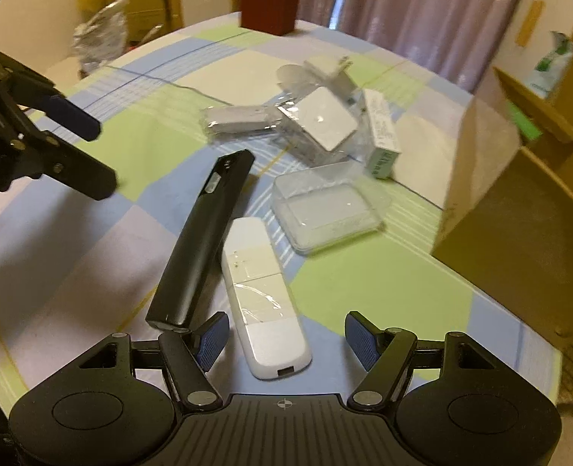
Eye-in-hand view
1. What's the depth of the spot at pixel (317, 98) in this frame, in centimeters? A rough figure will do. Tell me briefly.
Roughly 25 centimeters from the viewpoint.
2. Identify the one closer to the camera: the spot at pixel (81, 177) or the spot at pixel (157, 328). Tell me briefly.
Should be the spot at pixel (81, 177).
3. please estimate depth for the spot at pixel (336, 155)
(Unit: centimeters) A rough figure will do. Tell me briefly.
About 25 centimeters.
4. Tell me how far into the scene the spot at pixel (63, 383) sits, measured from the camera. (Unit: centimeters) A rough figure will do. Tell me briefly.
The camera is 5 centimeters from the spot at pixel (63, 383).
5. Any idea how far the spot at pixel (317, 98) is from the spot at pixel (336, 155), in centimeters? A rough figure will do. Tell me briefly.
About 6 centimeters.
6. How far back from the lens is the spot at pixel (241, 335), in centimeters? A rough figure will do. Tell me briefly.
The camera is 16 centimeters from the spot at pixel (241, 335).
